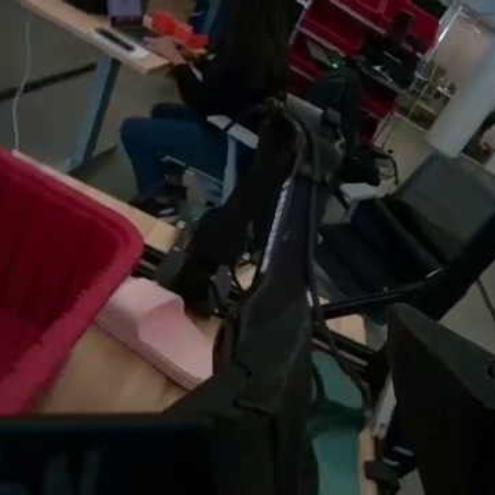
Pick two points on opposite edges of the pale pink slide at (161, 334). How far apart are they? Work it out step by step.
Actual size ≈ 9.4 cm
Endpoints: (145, 358), (182, 305)
Size in pixels = √((182 - 145)² + (358 - 305)²) = 65 px
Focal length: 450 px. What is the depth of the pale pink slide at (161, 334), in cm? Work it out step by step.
Depth = focal length · actual size / size in pixels = 450 · 9.4 / 65 = 65.1 cm
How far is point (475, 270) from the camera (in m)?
0.677
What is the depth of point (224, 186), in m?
1.962
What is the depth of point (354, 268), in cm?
199.7
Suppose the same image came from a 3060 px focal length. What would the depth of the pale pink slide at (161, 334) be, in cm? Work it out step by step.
Depth = focal length · actual size / size in pixels = 3060 · 9.4 / 65 = 442.5 cm
